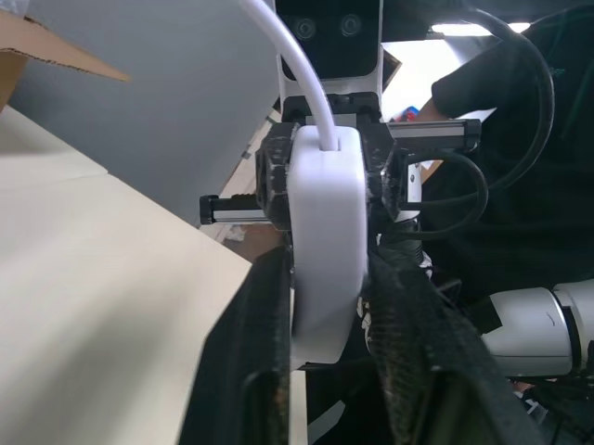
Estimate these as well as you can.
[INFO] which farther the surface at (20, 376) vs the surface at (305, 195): The surface at (20, 376)
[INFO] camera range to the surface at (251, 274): 7.2 centimetres
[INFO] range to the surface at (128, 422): 25.2 centimetres
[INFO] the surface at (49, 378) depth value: 24.6 centimetres
